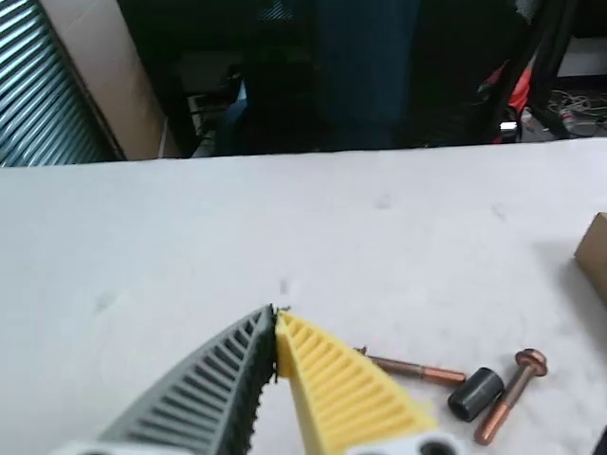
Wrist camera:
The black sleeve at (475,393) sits 9.9 in from the camera.
